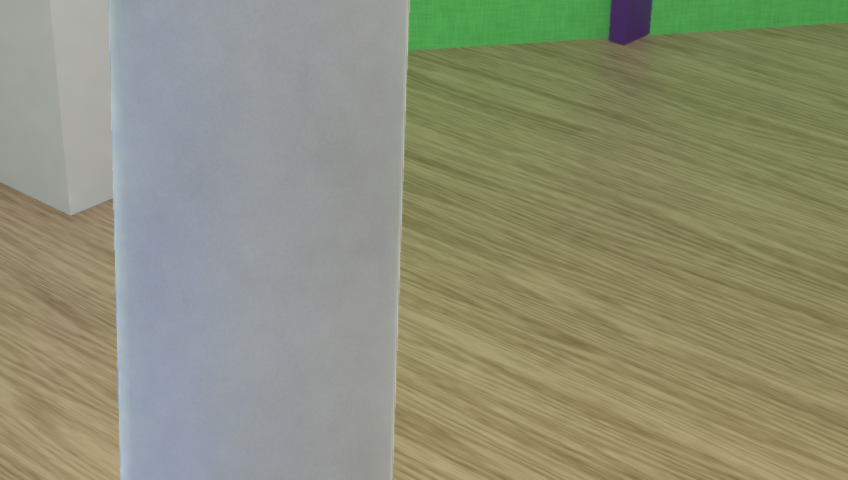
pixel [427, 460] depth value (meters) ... 2.3
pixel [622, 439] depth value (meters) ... 2.3
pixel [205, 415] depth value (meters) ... 0.4
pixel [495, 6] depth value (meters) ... 3.7
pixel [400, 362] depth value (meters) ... 2.5
